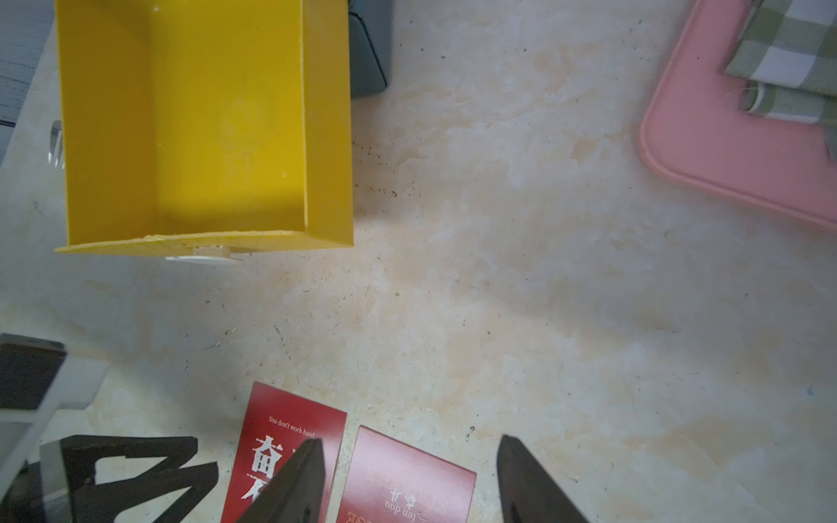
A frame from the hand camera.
finger alignment to the drawer at 204,127: Left 16.5cm, up 8.4cm
camera range to the drawer at 204,127: 22.9cm
